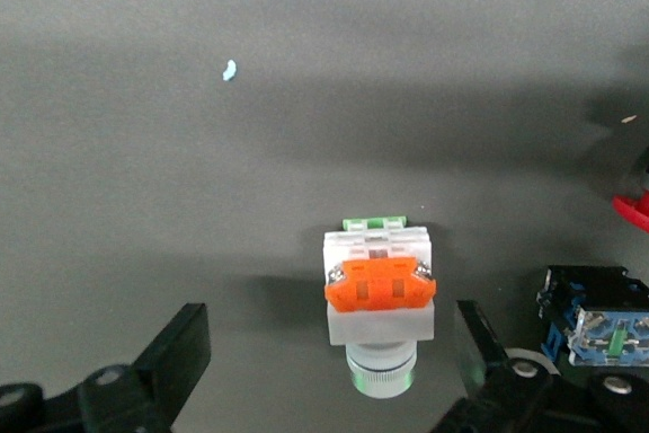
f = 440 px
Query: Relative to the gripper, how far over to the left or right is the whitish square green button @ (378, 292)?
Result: Right 0.6 inches
